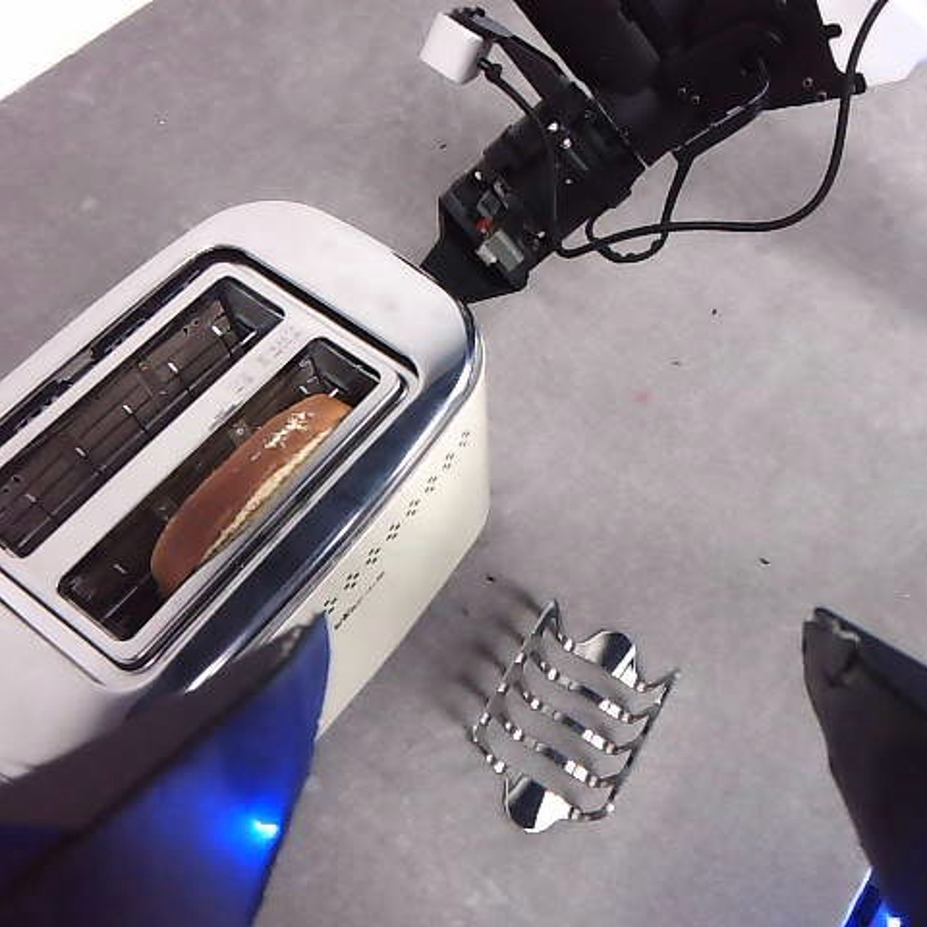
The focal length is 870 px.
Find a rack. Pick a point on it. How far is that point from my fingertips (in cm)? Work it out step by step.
Where the fingertips would meet: at (568, 641), depth ≈ 13.3 cm
Rack: at (572, 709), depth ≈ 48.6 cm
Ahead = object depth - fingertip depth = 48.6 - 13.3 = 35.3 cm
Right of the fingertips ≈ 0.2 cm
Down from the fingertips ≈ 10.9 cm
Total distance = √(ahead² + right² + down²) = √(35.3² + 0.2² + 10.9²) = 36.9 cm
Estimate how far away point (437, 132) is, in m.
0.68
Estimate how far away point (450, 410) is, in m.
0.37
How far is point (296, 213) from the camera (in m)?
0.41
